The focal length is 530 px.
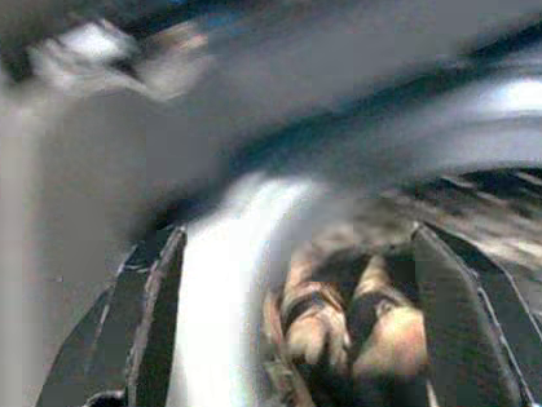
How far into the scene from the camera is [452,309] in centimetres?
9.5

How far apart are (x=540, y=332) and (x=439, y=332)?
0.02 m

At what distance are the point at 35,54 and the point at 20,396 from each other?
0.615ft

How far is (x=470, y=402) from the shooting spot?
8.5cm

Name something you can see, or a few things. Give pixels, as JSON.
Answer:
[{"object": "clothes", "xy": [346, 333]}]

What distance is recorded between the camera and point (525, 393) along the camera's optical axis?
0.232 ft

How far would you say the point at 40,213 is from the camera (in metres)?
0.20

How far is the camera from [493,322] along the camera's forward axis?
80 millimetres

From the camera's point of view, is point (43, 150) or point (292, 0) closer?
point (43, 150)

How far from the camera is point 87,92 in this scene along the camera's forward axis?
241 mm

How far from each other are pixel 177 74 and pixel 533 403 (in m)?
0.23

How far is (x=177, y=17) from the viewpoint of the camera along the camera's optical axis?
0.28m

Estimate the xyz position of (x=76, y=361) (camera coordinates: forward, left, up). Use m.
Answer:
(0.072, 0.027, -0.022)

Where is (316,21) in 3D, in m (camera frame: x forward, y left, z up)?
(0.295, -0.025, 0.103)

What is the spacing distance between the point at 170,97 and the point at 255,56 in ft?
0.18

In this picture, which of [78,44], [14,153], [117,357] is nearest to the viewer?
[117,357]

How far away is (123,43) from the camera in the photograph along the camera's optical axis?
268mm
